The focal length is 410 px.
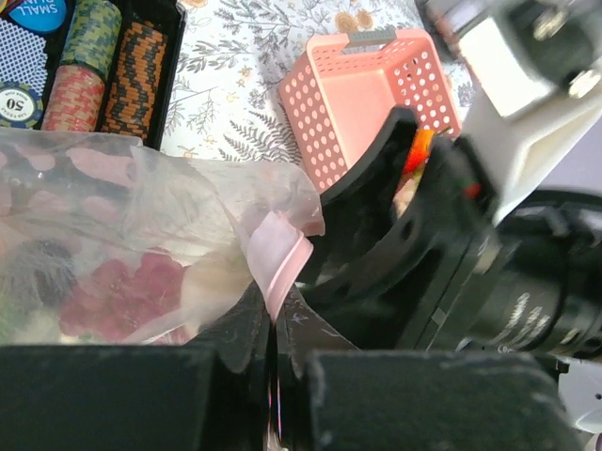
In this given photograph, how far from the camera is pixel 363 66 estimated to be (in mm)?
550

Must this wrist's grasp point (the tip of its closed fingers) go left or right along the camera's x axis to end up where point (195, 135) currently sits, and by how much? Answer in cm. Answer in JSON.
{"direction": "left", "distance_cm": 10.3}

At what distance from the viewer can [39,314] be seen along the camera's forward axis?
0.275 meters

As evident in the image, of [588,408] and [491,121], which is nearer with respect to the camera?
[491,121]

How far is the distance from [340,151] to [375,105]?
191 mm

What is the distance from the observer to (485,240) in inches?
4.55

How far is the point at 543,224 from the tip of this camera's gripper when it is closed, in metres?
0.109

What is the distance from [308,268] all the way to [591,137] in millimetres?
640

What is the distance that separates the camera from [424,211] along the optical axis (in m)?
0.121

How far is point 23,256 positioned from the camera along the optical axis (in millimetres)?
280

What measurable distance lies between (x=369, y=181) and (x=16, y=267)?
0.258 m

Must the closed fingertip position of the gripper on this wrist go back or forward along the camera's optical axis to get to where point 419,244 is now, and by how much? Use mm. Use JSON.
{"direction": "back", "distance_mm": 33}

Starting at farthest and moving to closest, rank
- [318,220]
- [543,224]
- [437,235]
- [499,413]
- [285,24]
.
[285,24]
[318,220]
[543,224]
[437,235]
[499,413]

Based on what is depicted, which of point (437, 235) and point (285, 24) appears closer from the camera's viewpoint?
point (437, 235)

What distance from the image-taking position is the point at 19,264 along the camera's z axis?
279mm

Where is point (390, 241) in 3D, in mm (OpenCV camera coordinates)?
(28, 5, 129)

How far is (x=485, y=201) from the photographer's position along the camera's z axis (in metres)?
0.130

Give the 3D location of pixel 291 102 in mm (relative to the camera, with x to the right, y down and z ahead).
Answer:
(-12, -142, 468)

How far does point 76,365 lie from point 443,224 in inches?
4.01

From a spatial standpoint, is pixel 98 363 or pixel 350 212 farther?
pixel 350 212

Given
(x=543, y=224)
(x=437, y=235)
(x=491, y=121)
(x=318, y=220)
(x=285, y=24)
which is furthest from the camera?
(x=285, y=24)

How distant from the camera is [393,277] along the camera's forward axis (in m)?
0.123

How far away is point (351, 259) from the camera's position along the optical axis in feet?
0.689

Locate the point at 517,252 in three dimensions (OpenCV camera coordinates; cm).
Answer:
(8.0, 1.0, 15.3)

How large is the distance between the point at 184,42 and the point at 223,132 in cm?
10.7

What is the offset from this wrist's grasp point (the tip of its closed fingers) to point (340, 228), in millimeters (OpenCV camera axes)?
(29, -19, 51)

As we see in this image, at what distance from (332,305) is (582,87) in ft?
0.315
